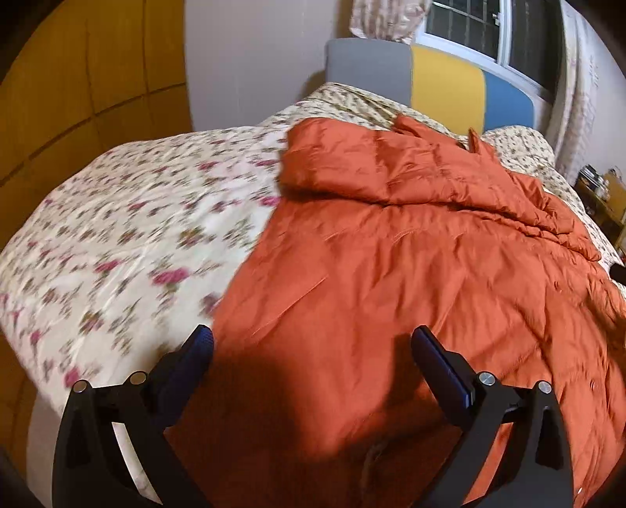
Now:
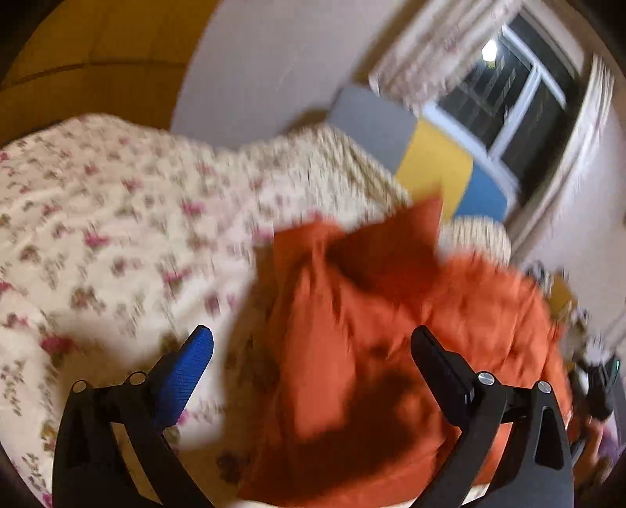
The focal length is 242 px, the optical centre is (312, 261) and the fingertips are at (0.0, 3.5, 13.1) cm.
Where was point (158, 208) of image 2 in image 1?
[181, 173]
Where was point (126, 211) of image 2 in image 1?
[156, 184]
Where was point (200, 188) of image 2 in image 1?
[215, 152]
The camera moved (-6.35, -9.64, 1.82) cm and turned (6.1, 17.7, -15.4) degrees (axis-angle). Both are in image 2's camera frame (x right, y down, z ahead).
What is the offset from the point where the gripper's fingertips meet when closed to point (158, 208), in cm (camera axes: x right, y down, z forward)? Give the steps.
Same point in image 1: (181, 173)
Lens distortion: too large to triangulate
Depth by eye ≈ 22.6 cm
Right of the camera ≈ -17.3 cm
Down from the camera ≈ -6.0 cm
From the fingertips = (right, down, depth) - fingertips = (-17.3, -6.0, 22.6) - (0.0, 3.5, 13.1) = (-17.3, -9.5, 9.5) cm
Is that point where the fingertips would close? no
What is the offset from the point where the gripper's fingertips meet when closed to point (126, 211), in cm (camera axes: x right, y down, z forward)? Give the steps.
Same point in image 1: (156, 184)
Lens distortion: too large to triangulate
Depth by eye ≈ 20.0 cm
Right of the camera ≈ -20.2 cm
Down from the camera ≈ -5.4 cm
From the fingertips = (right, down, depth) - fingertips = (-20.2, -5.4, 20.0) - (0.0, 3.5, 13.1) = (-20.2, -8.9, 6.9) cm
Is that point where the fingertips would close? no
